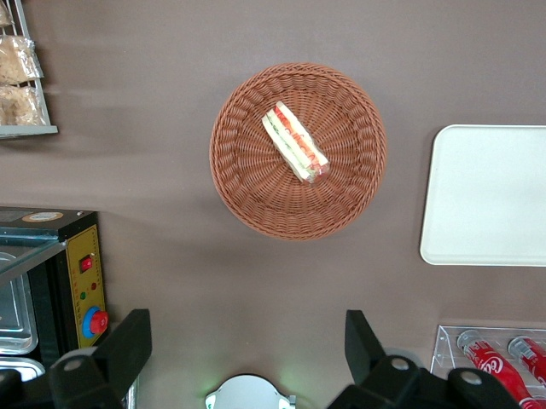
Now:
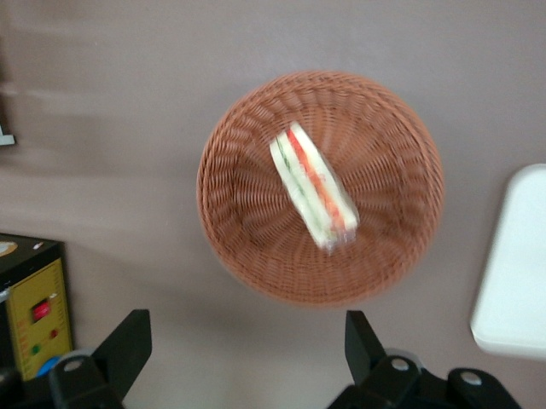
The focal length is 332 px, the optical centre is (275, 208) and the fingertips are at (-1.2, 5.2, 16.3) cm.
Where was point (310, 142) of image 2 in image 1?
[291, 113]
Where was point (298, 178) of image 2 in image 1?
[284, 137]
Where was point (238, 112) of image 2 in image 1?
[238, 94]
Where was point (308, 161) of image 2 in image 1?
[291, 125]
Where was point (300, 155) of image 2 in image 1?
[284, 122]
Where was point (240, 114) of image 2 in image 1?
[239, 96]
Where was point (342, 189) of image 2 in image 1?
[316, 143]
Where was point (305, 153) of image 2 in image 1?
[288, 120]
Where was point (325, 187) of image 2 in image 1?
[304, 141]
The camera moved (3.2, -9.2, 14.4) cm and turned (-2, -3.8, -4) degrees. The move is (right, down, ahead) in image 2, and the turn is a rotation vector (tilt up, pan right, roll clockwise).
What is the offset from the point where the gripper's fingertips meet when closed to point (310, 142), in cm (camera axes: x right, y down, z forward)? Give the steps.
Same point in image 1: (291, 113)
Lens distortion: small
With the camera's turn undone = (291, 113) rotated by (2, 3.8, 4) degrees = (321, 102)
Shift in y = 102 - 142 = -40 px
Pixels from centre = 102 - 208 = -106 px
Depth = (focal length * move down - pixels from centre * move ahead) / shift = (332 * (-9.2) - (-106) * 14.4) / (-40) = (-3054.4 - (-1526.4)) / (-40) = -1528 / (-40) = 38.2 cm
Right of the camera = (x - centre x) * depth / focal length = (310 - 275) * 38.2 / 332 = 4.0 cm
Down from the camera = (y - centre y) * depth / focal length = (142 - 208) * 38.2 / 332 = -7.6 cm
From the fingertips = (right, down, depth) - fingertips = (4.0, -7.6, 38.2) - (-1.2, 5.2, 16.3) = (5.2, -12.8, 21.9) cm
Between the fingers? no
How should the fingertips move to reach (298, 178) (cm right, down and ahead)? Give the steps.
Same point in image 1: (284, 137)
Lens distortion: small
With the camera's turn undone = (284, 137) rotated by (2, 3.8, 4) degrees = (312, 126)
Shift in y = 126 - 178 = -52 px
Pixels from centre = 126 - 208 = -82 px
Depth = (focal length * move down - pixels from centre * move ahead) / shift = (332 * (-9.2) - (-82) * 14.4) / (-52) = (-3054.4 - (-1180.8)) / (-52) = -1873.6 / (-52) = 36.0 cm
Right of the camera = (x - centre x) * depth / focal length = (298 - 275) * 36.0 / 332 = 2.5 cm
Down from the camera = (y - centre y) * depth / focal length = (178 - 208) * 36.0 / 332 = -3.3 cm
From the fingertips = (right, down, depth) - fingertips = (2.5, -3.3, 36.0) - (-1.2, 5.2, 16.3) = (3.7, -8.5, 19.7) cm
Between the fingers? no
